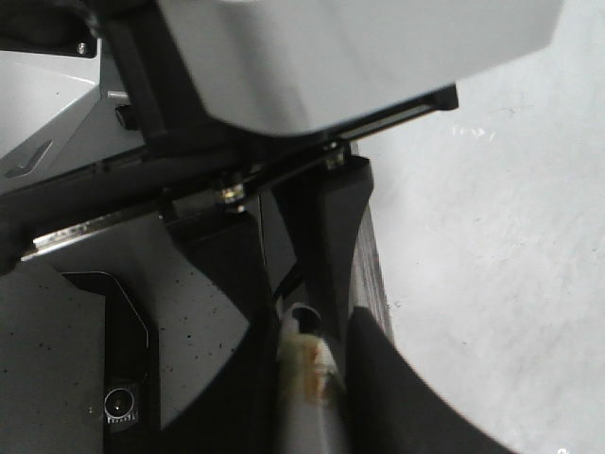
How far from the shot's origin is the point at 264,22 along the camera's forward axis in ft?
0.20

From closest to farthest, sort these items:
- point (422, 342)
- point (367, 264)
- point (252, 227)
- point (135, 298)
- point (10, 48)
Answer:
point (252, 227) < point (422, 342) < point (367, 264) < point (10, 48) < point (135, 298)

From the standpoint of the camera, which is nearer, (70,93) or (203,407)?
(203,407)

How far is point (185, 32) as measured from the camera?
0.08 metres

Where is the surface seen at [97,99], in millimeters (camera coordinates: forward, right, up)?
(428, -191, 108)

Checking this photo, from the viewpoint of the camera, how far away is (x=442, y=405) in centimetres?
7.5

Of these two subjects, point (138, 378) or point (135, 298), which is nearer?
point (138, 378)

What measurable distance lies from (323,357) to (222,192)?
0.06 meters

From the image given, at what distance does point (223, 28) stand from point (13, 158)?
0.44 metres

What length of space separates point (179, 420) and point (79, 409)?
30.40 inches

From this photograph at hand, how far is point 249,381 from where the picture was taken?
80 millimetres

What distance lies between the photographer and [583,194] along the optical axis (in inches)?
9.25

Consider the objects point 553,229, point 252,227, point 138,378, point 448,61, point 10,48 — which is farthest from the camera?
point 138,378

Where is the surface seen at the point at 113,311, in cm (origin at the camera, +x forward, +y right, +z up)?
(98.4, -40.7, -20.0)

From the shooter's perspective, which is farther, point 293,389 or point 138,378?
point 138,378

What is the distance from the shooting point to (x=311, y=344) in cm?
9.2

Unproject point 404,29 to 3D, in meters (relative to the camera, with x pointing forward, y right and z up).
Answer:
(0.061, 0.013, 0.024)

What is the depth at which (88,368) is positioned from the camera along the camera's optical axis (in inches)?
31.14

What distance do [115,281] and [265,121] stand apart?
1057 millimetres

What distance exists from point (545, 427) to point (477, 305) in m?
0.06

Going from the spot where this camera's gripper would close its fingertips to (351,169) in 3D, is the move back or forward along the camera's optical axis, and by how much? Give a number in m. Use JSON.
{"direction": "forward", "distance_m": 0.026}

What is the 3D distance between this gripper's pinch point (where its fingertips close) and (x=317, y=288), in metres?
0.06

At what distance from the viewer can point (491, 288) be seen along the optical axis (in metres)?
0.25

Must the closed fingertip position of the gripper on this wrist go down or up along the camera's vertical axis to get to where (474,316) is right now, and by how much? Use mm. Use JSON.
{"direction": "down", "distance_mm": 21}

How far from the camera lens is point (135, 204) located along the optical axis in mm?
133

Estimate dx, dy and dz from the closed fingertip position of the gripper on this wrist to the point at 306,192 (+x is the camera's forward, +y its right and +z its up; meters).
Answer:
(0.032, -0.001, 0.040)

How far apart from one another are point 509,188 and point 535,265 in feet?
0.14
